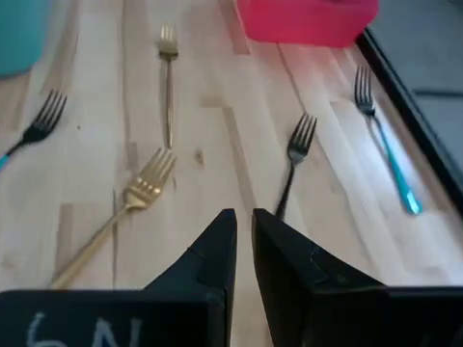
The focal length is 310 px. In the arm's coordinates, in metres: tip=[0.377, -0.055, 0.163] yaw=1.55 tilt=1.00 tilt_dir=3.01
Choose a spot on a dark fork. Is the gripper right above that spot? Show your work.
Dark fork: pixel (294, 154)
Where the gripper would land: (199, 318)
Offset right in the image: about 0.097 m
Offset up in the image: about 0.166 m
Image right, in the arm's axes = (cos(yaw), sin(yaw)) = (cos(1.55), sin(1.55)) = (0.021, 1.000)
Image up, in the arm's axes = (-sin(yaw), cos(yaw)) = (-1.000, 0.021)
Move = offset right * image right + offset up * image up = 0.097 * (0.021, 1.000) + 0.166 * (-1.000, 0.021) = (-0.164, 0.100) m
Target = tip + move = (0.377, -0.055) + (-0.164, 0.100) = (0.213, 0.045) m
Length of the move = sqrt((-0.164)^2 + 0.100^2) = 0.192 m
Lined up (within 0.02 m)? 0.192 >= 0.02, so no
